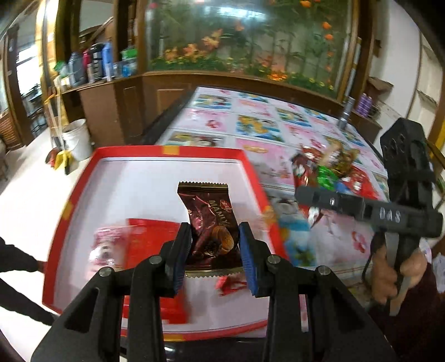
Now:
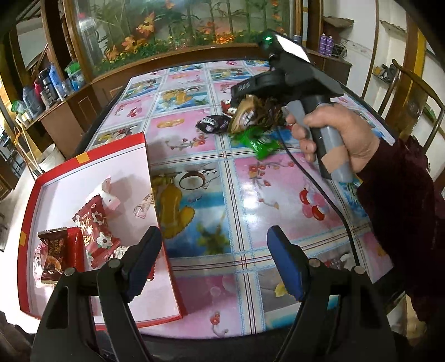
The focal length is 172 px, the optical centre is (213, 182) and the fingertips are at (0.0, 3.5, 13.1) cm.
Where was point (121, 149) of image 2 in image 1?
[217, 157]
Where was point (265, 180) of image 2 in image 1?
[333, 219]
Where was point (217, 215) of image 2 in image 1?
[306, 238]
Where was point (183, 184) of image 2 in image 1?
[279, 208]
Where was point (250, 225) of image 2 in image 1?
[326, 249]
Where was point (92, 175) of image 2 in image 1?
[180, 171]
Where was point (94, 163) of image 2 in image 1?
[182, 159]
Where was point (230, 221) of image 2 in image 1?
[314, 244]
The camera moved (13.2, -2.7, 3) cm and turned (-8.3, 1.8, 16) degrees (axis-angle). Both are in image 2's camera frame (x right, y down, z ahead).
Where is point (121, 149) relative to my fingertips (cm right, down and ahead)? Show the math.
Same point in image 1: (217, 157)
Lens distortion: too large to triangulate
Depth by eye ≈ 25.7 cm
Right of the camera ≈ -15.7 cm
Down from the camera ≈ -5.6 cm
From the fingertips = (right, down, depth) − fingertips = (-15.7, -5.6, 25.7) − (0.0, 3.5, 13.1) = (-15.7, -9.1, 12.6) cm
Between the fingers? no
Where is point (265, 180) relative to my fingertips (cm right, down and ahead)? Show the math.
Same point in image 1: (333, 219)
Lens distortion: too large to triangulate
Depth by eye ≈ 21.2 cm
Right of the camera ≈ 6.6 cm
Down from the camera ≈ -0.2 cm
From the fingertips = (right, down, depth) − fingertips = (6.6, -0.2, 21.2) − (0.0, 3.5, 13.1) = (6.6, -3.7, 8.1) cm
Between the fingers? no
